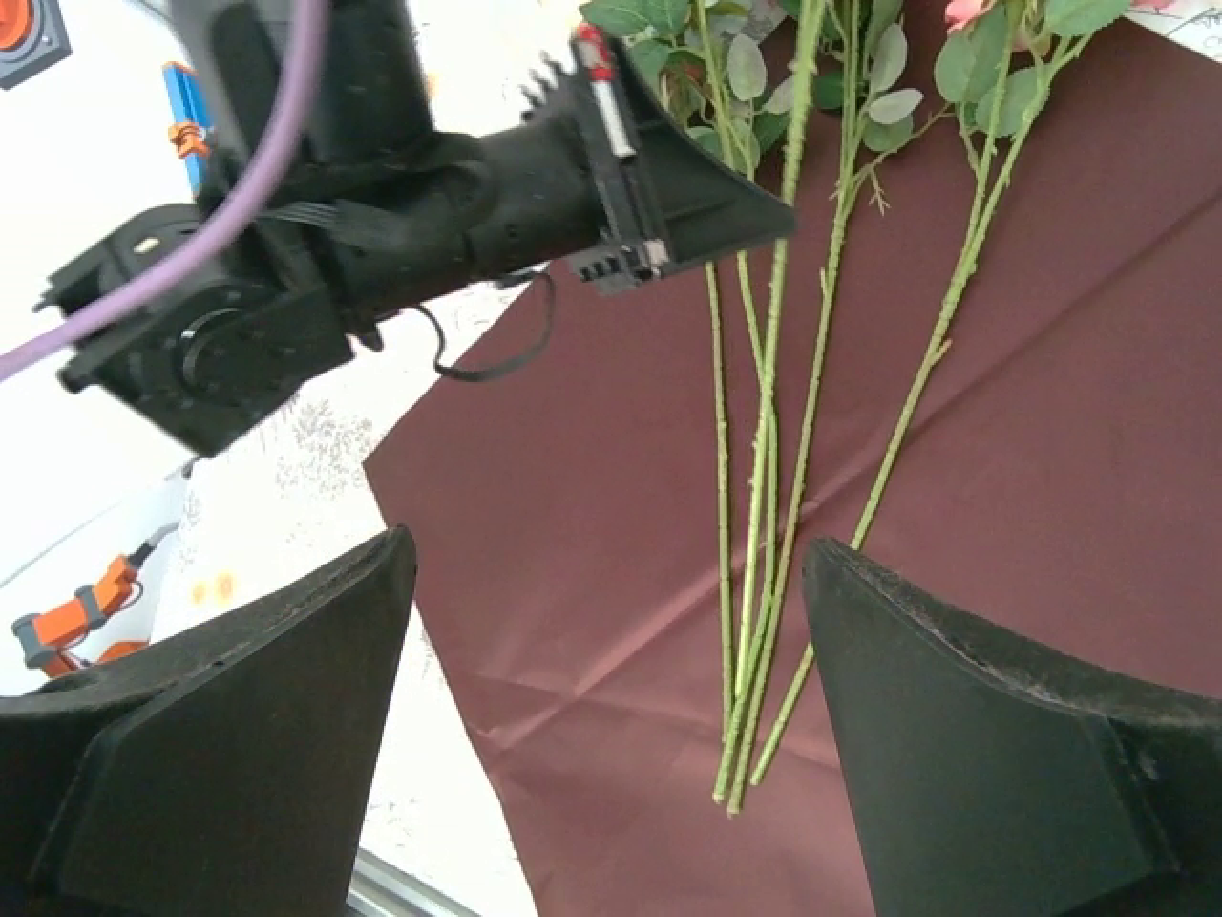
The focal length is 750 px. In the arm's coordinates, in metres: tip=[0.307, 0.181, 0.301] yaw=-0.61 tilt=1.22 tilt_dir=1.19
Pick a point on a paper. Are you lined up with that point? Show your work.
Paper: pixel (554, 516)
Where the gripper would land, going straight down: (906, 627)
Gap right in the picture: about -0.221 m
Gap up in the picture: about 0.079 m
Picture right, in the arm's axes = (cos(yaw), sin(yaw)) = (cos(-0.61), sin(-0.61)) = (0.820, -0.573)
Picture up, in the arm's axes = (-sin(yaw), cos(yaw)) = (0.573, 0.820)
Move = gap right * picture right + gap up * picture up = -0.221 * (0.820, -0.573) + 0.079 * (0.573, 0.820) = (-0.136, 0.191) m
Target = tip + move = (0.307, 0.181) + (-0.136, 0.191) = (0.171, 0.372) m
Length of the move = sqrt((-0.136)^2 + 0.191^2) = 0.234 m
Lined up (within 0.02 m)? 0.234 >= 0.02, so no
